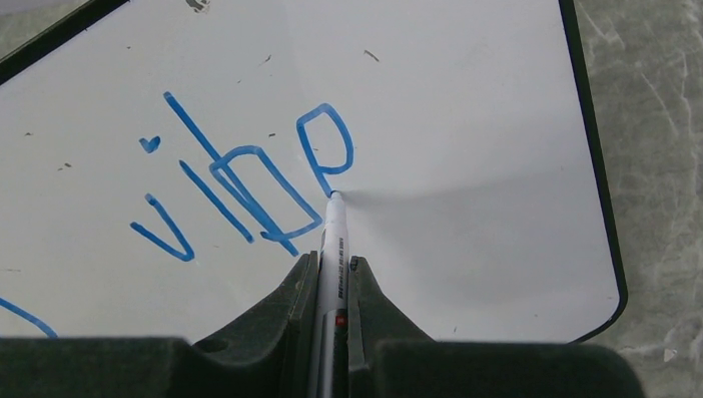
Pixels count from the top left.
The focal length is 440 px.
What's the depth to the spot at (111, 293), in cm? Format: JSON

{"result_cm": 19.1}

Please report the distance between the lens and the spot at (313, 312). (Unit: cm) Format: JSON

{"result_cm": 11.1}

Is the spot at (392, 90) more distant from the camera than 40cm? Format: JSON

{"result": false}

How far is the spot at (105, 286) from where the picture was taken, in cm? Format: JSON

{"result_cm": 18.8}

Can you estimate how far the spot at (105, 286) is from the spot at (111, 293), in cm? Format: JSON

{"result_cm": 0.5}

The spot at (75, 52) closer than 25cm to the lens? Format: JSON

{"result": true}

